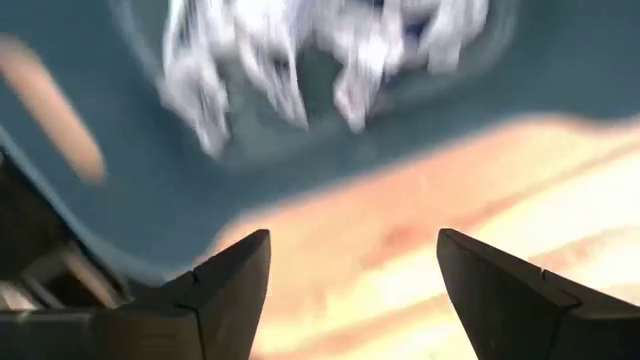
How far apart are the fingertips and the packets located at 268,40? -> about 10.2 centimeters
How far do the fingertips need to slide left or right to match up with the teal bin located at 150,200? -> left: 9.5 centimeters
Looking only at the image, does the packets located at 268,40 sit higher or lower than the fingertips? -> higher
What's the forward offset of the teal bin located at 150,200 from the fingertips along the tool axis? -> about 4.9 centimeters
